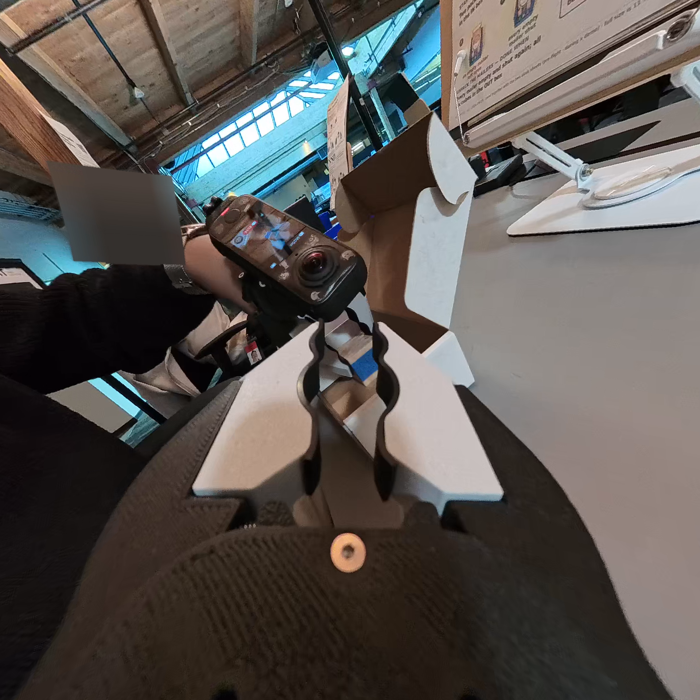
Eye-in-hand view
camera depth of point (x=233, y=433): 7.6 centimeters.
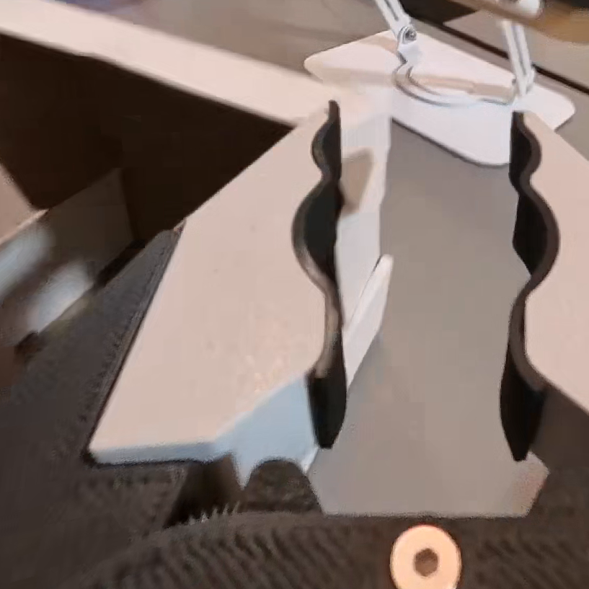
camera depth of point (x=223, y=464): 7.2 centimeters.
